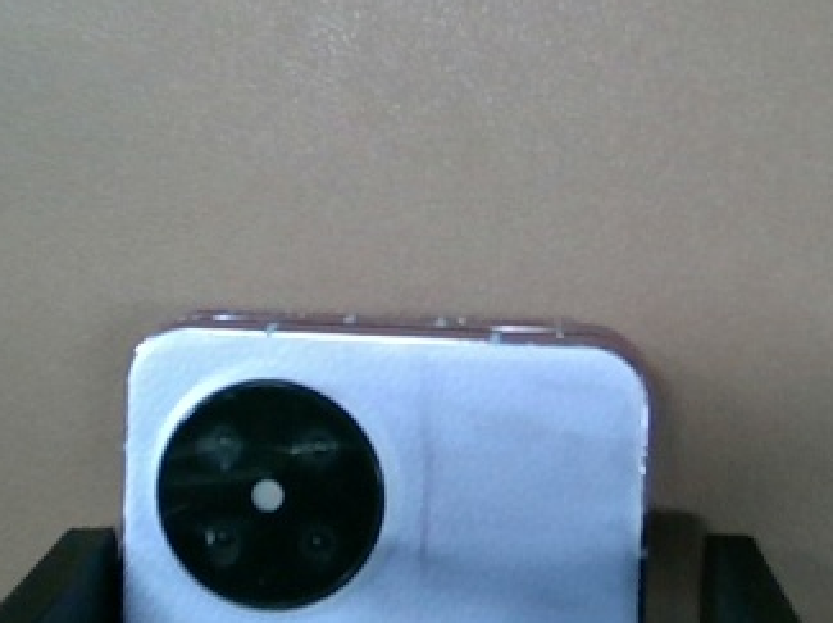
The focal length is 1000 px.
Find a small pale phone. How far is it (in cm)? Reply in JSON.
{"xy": [383, 516], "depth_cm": 13.4}
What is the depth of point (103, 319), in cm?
15.8
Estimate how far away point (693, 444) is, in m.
0.152
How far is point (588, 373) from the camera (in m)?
0.135
